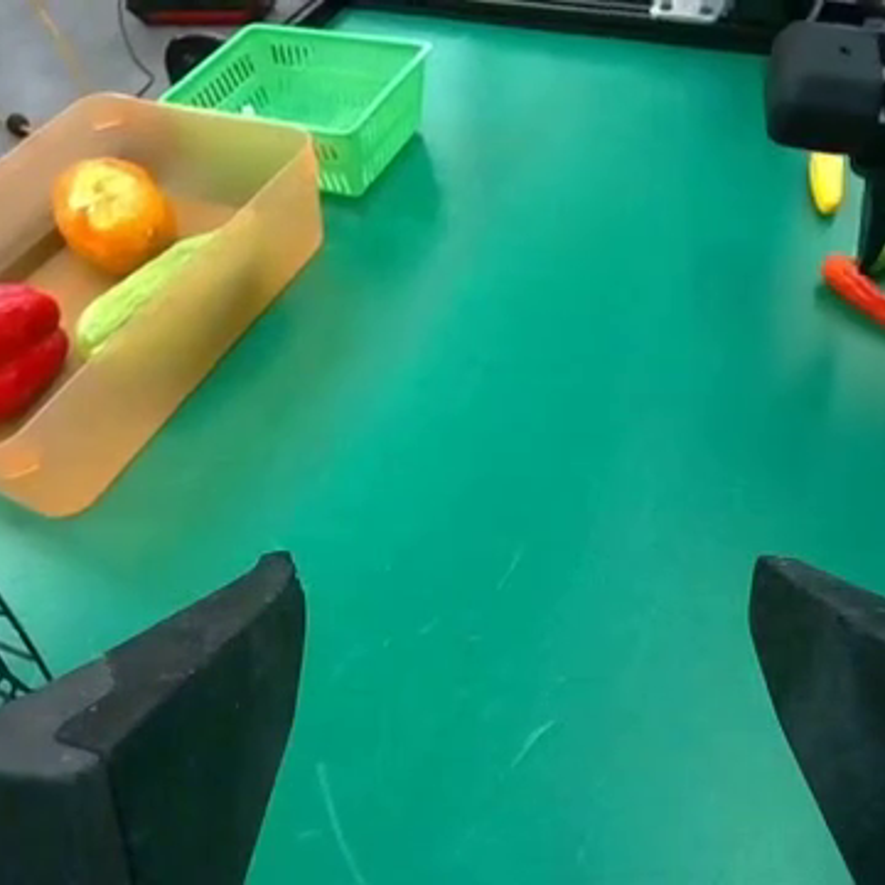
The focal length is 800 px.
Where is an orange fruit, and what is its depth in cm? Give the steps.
Position in the image: (111, 200)
Opposite edges: (67, 244), (154, 180)
Span in the image = √((154 - 67)² + (244 - 180)²) = 108 px
Actual span ≈ 6.3 cm
Depth = focal length · actual span / span in the image = 800 · 6.3 / 108 = 46.7 cm
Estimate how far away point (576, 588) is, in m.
0.332
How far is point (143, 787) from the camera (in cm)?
6.4
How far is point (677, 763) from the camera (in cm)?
28.5
